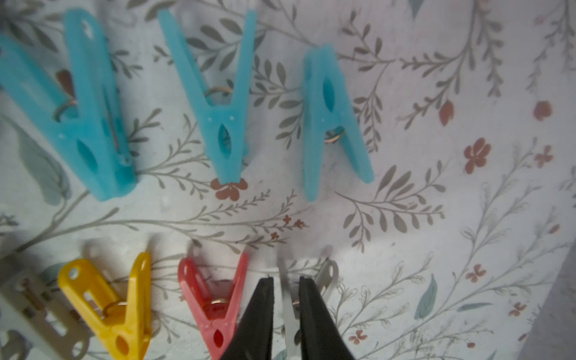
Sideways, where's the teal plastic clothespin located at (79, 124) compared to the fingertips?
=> Left 6.7 cm.
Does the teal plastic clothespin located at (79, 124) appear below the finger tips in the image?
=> No.
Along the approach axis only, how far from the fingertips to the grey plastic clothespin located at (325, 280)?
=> About 1.1 cm.
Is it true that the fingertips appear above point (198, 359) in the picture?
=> Yes.
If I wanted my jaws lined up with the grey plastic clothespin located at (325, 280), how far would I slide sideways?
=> Right 2.0 cm.
